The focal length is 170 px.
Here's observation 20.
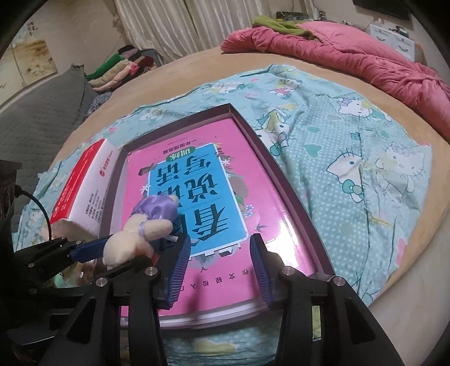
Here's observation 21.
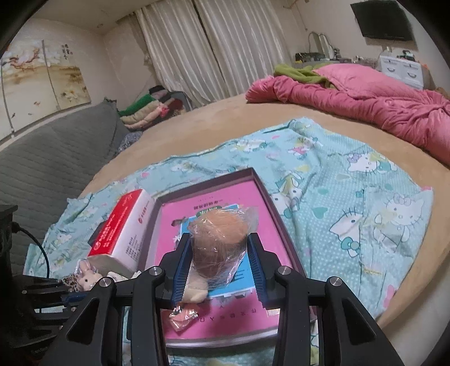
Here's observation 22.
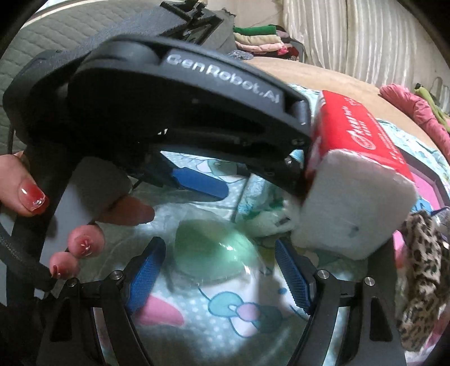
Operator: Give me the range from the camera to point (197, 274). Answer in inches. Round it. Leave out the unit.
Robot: 4
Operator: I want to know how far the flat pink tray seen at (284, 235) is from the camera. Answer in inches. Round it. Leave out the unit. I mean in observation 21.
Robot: 9
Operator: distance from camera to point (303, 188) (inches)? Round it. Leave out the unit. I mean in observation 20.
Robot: 7
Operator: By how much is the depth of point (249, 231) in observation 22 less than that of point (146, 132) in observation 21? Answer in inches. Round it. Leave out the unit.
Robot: 56
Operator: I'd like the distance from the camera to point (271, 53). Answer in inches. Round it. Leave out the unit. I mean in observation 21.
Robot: 85
